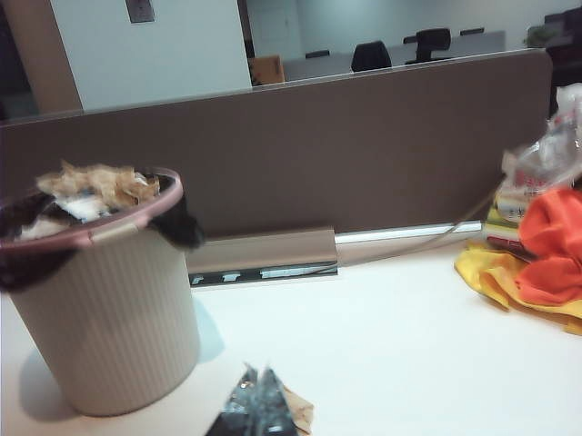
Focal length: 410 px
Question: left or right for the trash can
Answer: left

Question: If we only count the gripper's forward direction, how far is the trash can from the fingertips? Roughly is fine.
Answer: 11 in

